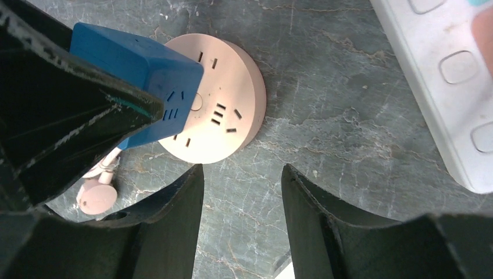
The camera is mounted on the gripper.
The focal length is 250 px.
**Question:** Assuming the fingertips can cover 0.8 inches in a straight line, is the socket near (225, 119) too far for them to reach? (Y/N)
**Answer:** Y.

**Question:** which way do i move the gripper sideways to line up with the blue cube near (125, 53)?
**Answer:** Left.

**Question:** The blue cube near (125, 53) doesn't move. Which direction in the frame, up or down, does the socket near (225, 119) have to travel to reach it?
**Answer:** Up.

